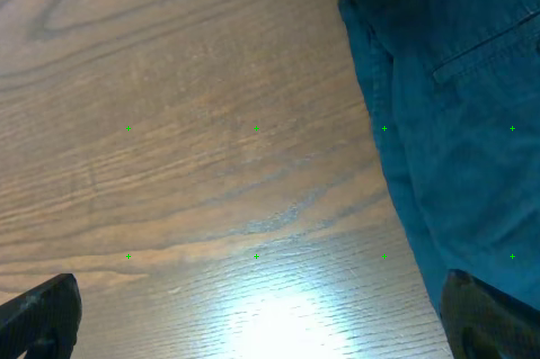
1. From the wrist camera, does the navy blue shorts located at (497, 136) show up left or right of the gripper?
right
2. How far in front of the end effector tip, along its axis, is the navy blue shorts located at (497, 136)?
149 mm
